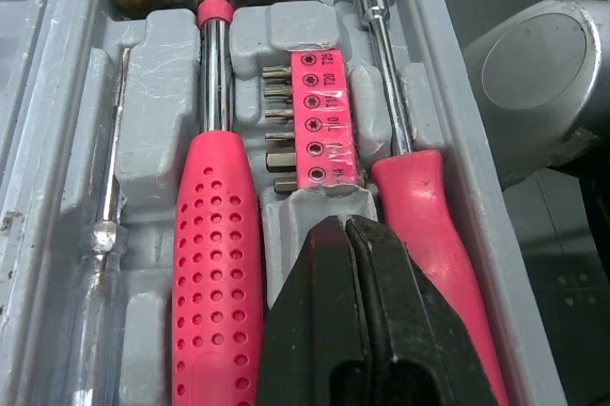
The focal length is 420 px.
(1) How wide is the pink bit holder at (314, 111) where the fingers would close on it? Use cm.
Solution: 1.6 centimeters or so.
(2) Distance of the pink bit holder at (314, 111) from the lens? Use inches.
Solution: That's 4.6 inches.
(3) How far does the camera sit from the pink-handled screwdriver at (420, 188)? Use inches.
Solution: Around 4.1 inches.
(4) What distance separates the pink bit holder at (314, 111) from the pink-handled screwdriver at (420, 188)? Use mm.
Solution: About 36 millimeters, straight-line.
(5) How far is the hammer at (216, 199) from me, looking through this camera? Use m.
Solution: Maybe 0.105 meters.
